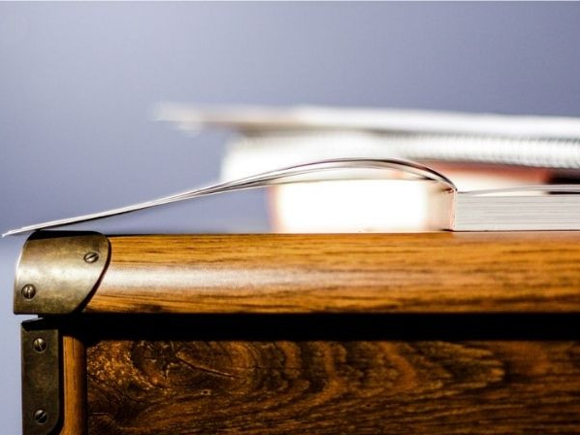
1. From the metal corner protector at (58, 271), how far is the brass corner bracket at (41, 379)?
1.6 inches
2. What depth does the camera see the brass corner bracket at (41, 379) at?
11.1 inches
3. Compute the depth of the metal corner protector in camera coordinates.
10.8 inches
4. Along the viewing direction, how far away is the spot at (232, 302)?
10.6 inches
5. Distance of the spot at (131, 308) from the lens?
10.7 inches
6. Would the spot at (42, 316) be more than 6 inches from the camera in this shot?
yes
